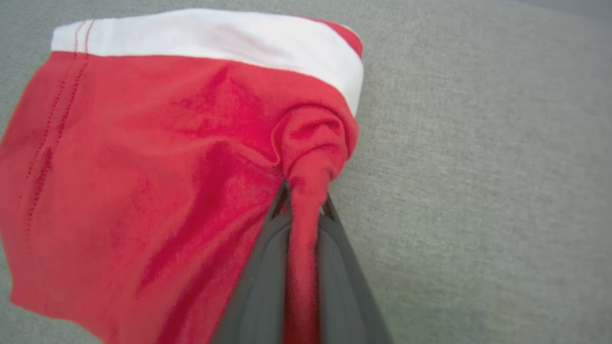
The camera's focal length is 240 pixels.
the depth at the point at (x=465, y=161), in metres? Roughly is fine.

0.13

Please verify whether the lens is less than 0.07 metres from the point at (x=475, y=136).

No

What's the z-distance of the point at (x=559, y=26) from the camera, in metres? Roughly is fine.

0.16

